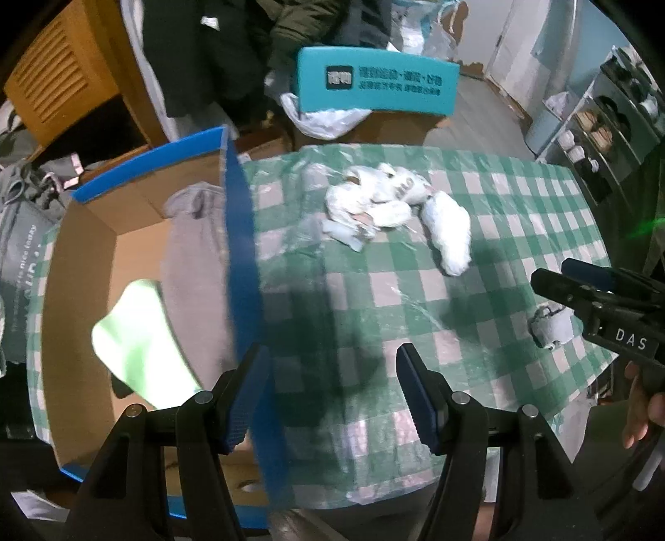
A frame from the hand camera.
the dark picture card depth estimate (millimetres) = not in view
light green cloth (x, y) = (141, 346)
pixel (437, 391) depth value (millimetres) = 77
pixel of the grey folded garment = (193, 266)
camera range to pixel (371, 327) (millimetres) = 235
